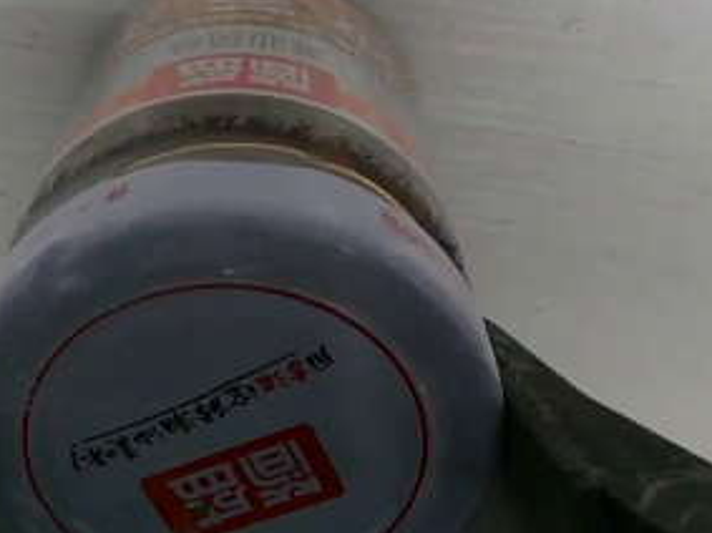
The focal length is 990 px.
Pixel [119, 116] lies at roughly 12.0 cm from the camera.
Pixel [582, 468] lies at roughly 9.0 cm from the camera.
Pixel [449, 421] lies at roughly 10.8 cm from the camera.
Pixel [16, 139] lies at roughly 18.9 cm from the camera.
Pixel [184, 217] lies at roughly 9.6 cm from the camera.
